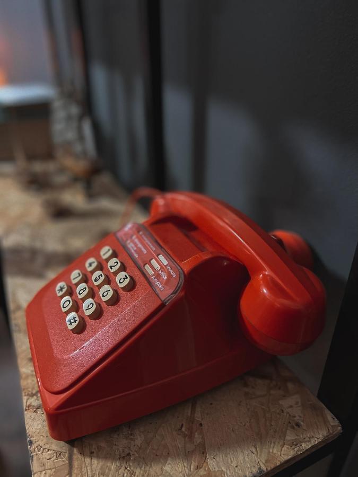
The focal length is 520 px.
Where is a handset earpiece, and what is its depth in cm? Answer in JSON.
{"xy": [269, 270], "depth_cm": 35.9}
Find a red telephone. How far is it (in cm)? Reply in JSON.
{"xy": [168, 312], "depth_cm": 35.2}
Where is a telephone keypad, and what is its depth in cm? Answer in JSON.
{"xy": [88, 291], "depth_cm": 39.1}
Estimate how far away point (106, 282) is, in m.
0.39
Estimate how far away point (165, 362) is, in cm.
36.1
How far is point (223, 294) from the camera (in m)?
0.37
